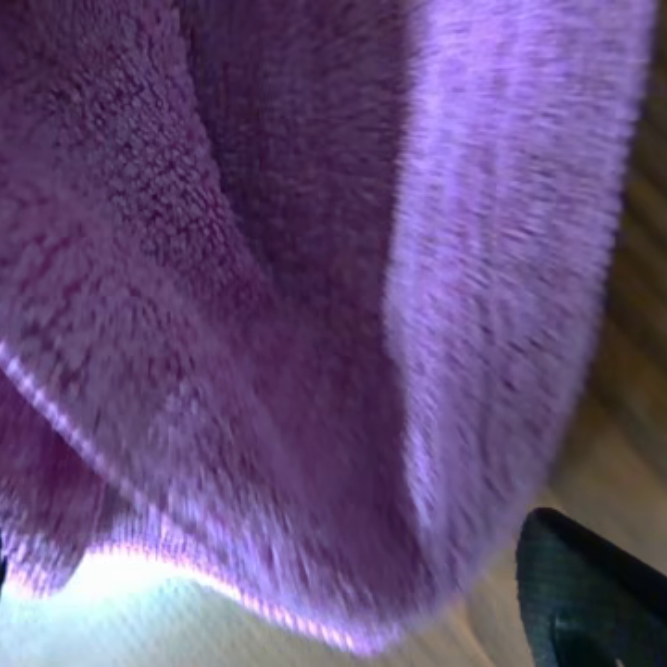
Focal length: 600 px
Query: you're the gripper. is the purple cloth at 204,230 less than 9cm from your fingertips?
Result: yes
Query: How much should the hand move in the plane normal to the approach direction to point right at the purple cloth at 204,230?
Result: 1.0cm to the left, 4.1cm up
